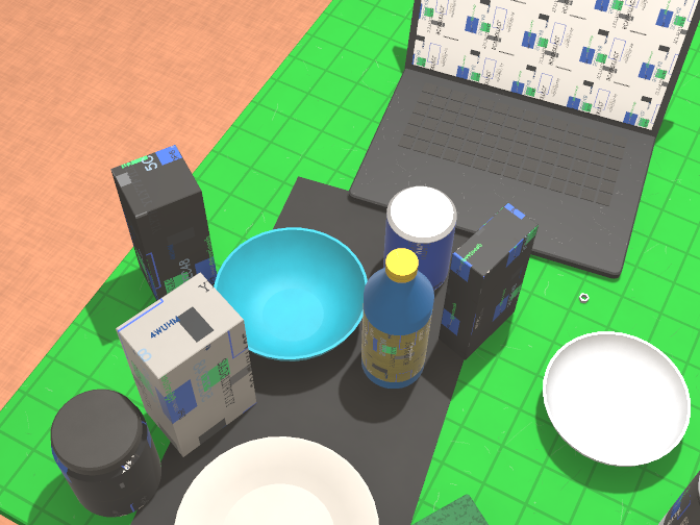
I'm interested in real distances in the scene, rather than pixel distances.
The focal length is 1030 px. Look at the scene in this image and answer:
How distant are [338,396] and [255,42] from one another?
138.8 centimetres

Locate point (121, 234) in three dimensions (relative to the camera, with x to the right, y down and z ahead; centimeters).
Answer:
(-44.3, -5.3, 200.9)

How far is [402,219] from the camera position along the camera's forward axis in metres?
1.071

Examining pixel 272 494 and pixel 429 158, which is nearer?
pixel 272 494

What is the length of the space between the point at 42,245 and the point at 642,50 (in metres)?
1.248

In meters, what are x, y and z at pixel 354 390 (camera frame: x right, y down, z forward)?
(0.005, 0.135, 1.084)

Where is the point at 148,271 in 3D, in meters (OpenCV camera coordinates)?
(-0.212, 0.009, 1.091)

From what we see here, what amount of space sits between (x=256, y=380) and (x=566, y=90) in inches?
20.76

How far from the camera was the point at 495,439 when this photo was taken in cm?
105.7

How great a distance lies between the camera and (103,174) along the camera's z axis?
2090 millimetres

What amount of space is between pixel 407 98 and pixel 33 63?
4.088 ft

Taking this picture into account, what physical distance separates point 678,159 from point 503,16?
0.925 ft

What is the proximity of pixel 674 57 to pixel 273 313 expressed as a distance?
0.550 m

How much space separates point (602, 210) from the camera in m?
1.201

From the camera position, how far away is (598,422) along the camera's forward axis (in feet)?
3.491

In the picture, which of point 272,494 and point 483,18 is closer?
point 272,494

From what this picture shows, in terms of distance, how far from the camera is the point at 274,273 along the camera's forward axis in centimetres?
114.9

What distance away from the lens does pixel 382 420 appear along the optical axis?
106.5 centimetres

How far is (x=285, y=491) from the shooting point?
3.341 feet

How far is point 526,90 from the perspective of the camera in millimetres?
1282
